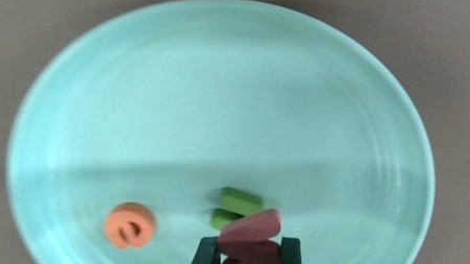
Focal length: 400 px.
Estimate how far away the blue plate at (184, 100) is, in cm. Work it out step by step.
True span ≈ 18.5 cm
Edge pixels: (9, 152), (429, 150)
Span in pixels = √((429 − 9)² + (152 − 150)²) = 420 px
Distance = focal length × true span ÷ span in pixels = 400 × 18.5 ÷ 420 = 17.6 cm
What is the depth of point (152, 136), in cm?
19.9
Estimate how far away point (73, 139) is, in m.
0.189
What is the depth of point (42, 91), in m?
0.166
